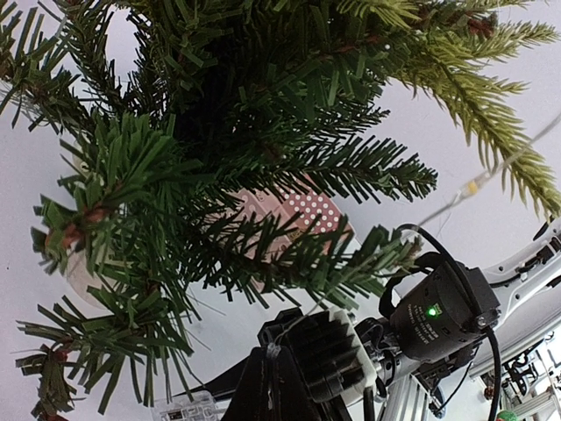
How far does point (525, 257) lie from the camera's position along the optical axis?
227 mm

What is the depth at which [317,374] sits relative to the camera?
0.304 feet

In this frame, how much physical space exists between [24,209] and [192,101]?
0.24 m

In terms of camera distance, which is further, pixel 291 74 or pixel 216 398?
pixel 216 398

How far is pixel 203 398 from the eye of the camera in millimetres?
135

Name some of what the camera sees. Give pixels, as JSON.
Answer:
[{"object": "light string", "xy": [473, 186]}]

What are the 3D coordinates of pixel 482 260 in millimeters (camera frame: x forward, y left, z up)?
(610, -524, -139)

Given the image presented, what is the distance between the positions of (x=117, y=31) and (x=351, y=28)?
500 millimetres

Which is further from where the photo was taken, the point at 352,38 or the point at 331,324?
the point at 331,324

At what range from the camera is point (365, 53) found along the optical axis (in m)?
0.08

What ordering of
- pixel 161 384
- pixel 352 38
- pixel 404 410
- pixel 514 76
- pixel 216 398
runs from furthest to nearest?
pixel 514 76 > pixel 404 410 > pixel 161 384 > pixel 216 398 > pixel 352 38

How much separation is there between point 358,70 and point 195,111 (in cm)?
5.9

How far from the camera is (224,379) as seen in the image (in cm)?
15.2

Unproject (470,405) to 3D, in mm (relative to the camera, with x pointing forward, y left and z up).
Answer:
(519, -499, -505)

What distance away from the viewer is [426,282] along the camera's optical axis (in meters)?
0.17

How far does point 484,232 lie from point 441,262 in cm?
59.2

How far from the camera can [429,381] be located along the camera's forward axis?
465 millimetres

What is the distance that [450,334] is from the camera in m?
0.15
